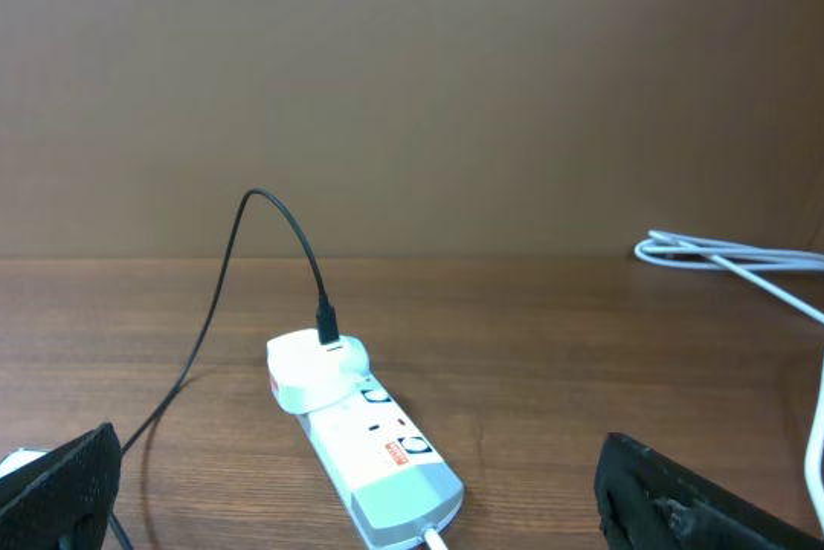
### Which side of the fingers is the white power strip at (399,486) on, and how far over? [mm]
23 millimeters right

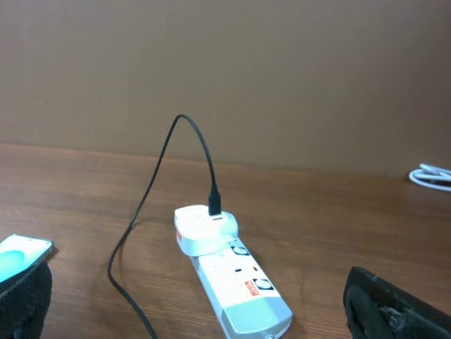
### Which side of the fingers is the white power strip at (254,314) on, and how far over? [mm]
50 millimeters right

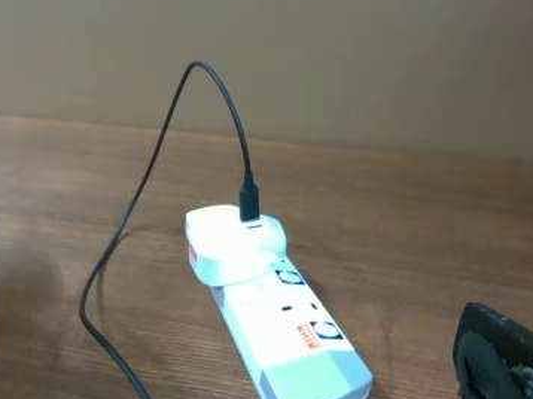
### Which side of the fingers is the white plug at (235,247) on, and how far over? [mm]
8 millimeters right

